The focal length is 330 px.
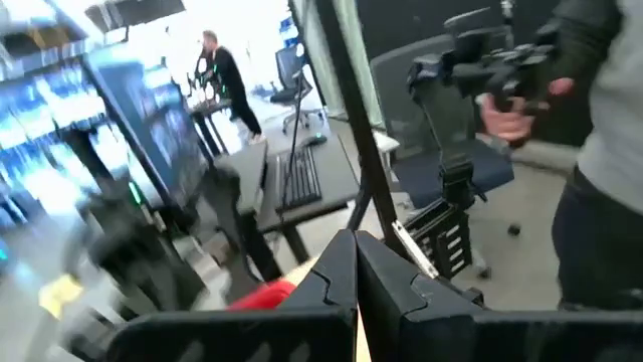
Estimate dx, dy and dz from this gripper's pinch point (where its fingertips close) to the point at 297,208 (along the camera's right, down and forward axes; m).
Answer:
(-0.097, 0.060, 0.966)

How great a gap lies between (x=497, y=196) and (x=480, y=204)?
0.494 feet

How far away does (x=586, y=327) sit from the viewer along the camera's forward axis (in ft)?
0.118

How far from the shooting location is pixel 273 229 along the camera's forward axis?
41.20 inches

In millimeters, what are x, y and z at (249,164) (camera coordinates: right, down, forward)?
(-323, -88, 1414)

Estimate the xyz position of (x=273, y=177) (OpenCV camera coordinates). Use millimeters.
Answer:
(-203, -29, 1318)

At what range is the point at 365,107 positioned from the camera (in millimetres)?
671

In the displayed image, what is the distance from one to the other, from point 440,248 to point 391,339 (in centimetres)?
88.5

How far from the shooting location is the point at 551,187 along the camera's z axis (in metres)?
2.245

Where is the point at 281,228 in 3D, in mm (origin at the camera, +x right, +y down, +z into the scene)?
(-136, 142, 1051)

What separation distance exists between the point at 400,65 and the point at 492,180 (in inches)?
30.85

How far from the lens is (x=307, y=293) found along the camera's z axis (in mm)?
65

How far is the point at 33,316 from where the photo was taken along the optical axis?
108.73 inches

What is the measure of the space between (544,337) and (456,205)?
95.0 centimetres

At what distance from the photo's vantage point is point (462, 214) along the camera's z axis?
0.911 m

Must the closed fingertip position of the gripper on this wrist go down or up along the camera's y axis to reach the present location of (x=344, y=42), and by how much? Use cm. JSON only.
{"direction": "up", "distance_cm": 28.5}

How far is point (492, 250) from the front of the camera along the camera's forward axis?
6.293 feet

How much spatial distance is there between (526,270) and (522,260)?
0.078 metres

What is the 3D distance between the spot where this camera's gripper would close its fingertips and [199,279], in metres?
0.296

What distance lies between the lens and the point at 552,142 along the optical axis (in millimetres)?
2612

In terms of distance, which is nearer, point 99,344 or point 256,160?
point 99,344

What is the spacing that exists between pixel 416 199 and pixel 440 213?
74.7cm

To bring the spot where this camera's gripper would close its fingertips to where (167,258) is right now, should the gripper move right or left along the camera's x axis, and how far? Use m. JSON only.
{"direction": "left", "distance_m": 0.175}

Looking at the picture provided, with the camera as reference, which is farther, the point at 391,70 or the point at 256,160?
the point at 391,70

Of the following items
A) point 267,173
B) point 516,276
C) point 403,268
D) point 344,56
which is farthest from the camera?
point 516,276

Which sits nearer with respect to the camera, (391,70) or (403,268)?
(403,268)

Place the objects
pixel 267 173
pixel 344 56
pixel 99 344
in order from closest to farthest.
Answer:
pixel 99 344 → pixel 344 56 → pixel 267 173
